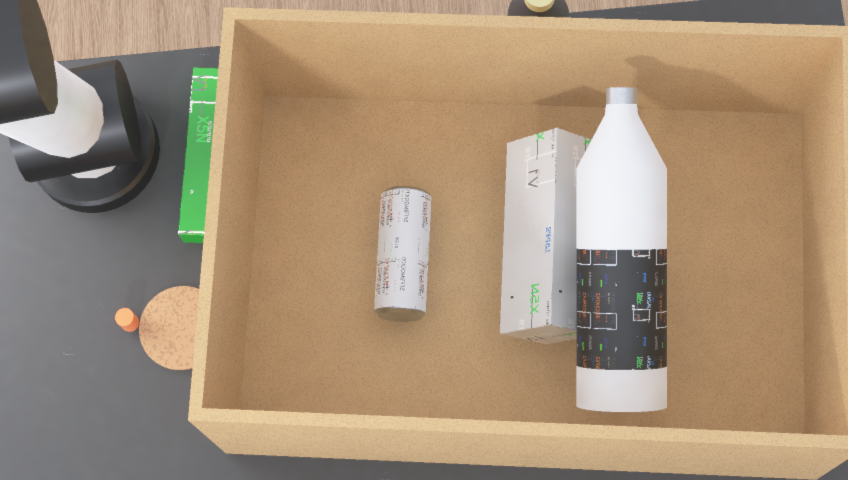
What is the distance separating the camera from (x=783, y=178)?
5.773 feet

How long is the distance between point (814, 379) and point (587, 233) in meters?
0.274

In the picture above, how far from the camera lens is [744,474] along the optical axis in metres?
1.669

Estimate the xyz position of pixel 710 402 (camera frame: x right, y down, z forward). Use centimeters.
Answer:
(29.3, 16.6, 170.1)

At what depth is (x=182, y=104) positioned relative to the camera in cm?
181.2

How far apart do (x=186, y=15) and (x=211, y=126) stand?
0.916m

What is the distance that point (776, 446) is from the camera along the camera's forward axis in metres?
1.475

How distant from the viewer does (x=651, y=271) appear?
62.68 inches

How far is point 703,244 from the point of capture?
5.724 ft

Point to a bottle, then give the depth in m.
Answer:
(621, 265), 1.585 m

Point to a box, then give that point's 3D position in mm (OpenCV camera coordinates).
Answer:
[541,237], at (118, -2, 1666)

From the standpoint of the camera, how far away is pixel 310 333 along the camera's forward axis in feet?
5.700

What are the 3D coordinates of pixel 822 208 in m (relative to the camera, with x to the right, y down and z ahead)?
(0.392, -0.031, 1.638)

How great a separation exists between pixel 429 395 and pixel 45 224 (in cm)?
45.2

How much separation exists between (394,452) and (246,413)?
0.655ft

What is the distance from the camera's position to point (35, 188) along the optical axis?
5.887 ft
